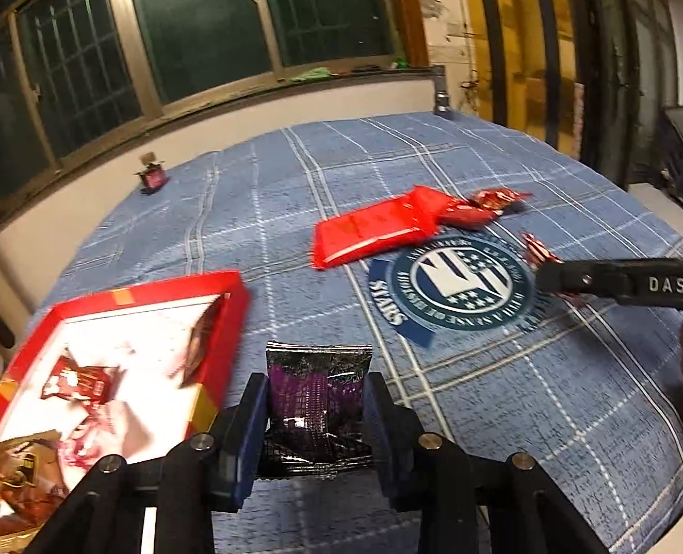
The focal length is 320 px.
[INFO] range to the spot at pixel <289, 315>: 0.239 meters
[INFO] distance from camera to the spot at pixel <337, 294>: 0.251 meters
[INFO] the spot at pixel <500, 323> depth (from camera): 0.204 meters
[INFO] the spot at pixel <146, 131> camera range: 1.135 meters
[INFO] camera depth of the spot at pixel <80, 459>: 0.115 meters
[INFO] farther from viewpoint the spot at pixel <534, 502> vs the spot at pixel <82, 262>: The spot at pixel <82, 262>
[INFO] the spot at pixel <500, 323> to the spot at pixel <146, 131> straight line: 1.526 meters
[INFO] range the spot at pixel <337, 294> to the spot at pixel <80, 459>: 0.221 meters
